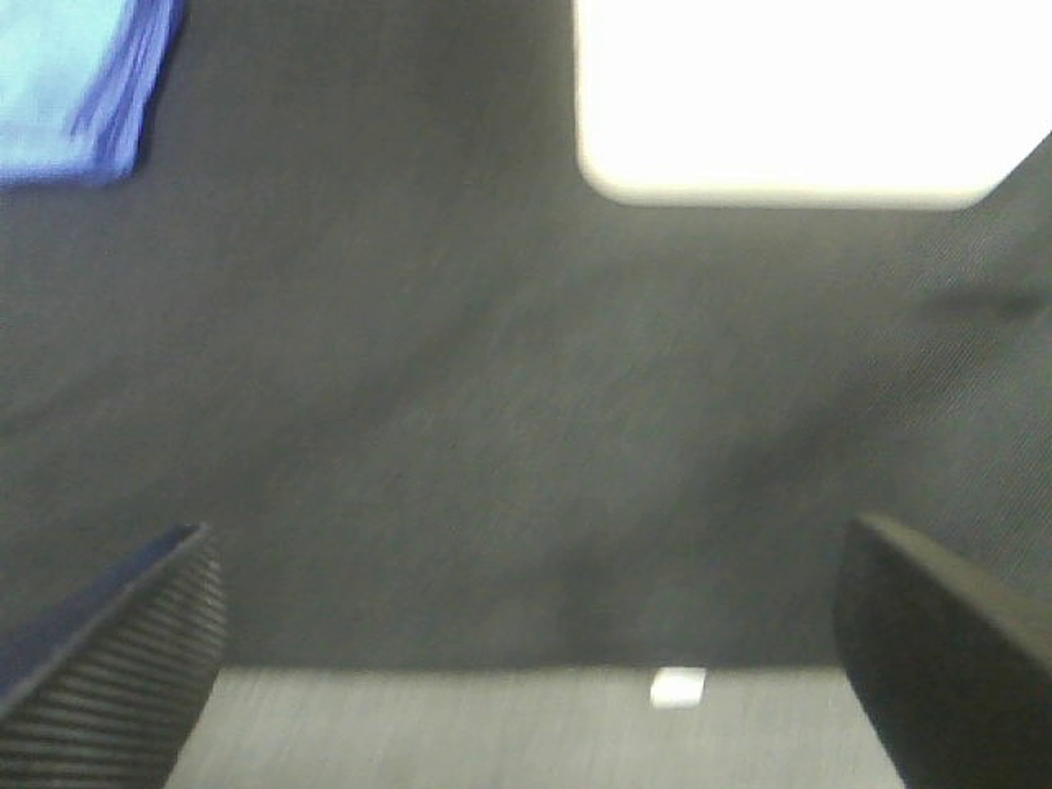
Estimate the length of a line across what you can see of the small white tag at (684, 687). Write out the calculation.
True span ≈ 2.1 cm
Edges: (650, 687), (704, 687)
Apparent span = 704 - 650 = 54 px
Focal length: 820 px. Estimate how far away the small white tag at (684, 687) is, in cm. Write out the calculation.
Depth = focal length · true span / apparent span = 820 · 2.1 / 54 = 31.9 cm
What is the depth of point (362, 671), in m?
0.325
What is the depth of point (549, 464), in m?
0.356
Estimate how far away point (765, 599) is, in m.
0.331
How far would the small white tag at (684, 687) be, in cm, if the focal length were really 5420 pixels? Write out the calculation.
Depth = focal length · true span / apparent span = 5420 · 2.1 / 54 = 210.8 cm
